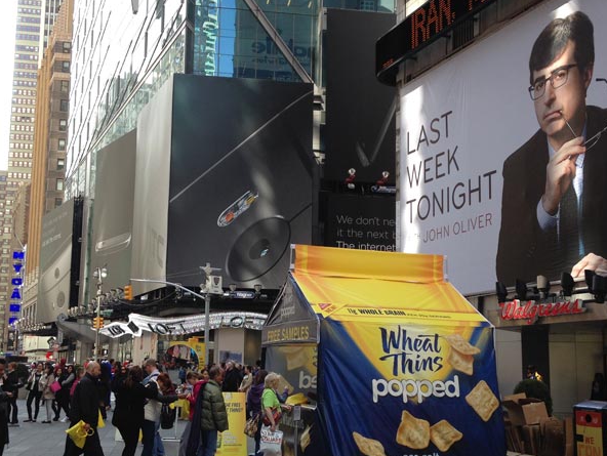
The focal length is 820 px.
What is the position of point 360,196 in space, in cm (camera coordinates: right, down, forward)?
(378, -210, 5454)

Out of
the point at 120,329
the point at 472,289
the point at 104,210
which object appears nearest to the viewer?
the point at 472,289

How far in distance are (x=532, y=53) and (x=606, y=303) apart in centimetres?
776

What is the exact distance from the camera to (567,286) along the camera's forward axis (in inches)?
598

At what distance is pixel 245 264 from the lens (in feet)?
171

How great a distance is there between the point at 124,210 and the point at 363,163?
20.3 meters

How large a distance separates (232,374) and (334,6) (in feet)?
134

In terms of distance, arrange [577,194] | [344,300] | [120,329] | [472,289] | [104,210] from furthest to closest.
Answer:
[104,210], [120,329], [472,289], [577,194], [344,300]

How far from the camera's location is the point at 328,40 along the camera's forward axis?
183 ft

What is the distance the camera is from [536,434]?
13.6 meters

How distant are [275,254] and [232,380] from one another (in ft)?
102

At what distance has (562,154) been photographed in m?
21.7

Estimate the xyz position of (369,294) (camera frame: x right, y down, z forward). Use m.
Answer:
(1.12, 1.13, 13.83)

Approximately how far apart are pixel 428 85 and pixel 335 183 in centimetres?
2695

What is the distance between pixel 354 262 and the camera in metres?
14.6

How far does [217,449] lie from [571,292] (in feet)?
24.4

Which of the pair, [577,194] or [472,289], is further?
[472,289]

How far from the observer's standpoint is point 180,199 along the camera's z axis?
51608 millimetres

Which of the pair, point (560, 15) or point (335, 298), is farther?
point (560, 15)

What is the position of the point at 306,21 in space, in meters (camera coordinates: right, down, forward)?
(0.17, -14.06, 56.39)

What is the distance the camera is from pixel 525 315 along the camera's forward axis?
2231 centimetres

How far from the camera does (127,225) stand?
208 feet

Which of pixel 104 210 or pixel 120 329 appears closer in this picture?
pixel 120 329
